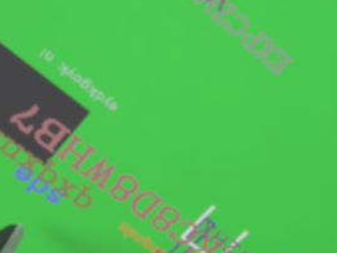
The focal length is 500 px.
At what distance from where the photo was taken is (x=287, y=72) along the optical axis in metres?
0.15

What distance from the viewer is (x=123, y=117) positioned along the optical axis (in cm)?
16.6

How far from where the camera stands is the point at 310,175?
0.17m

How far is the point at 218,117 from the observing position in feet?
0.53

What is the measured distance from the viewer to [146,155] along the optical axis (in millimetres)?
170

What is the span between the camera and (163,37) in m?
0.15
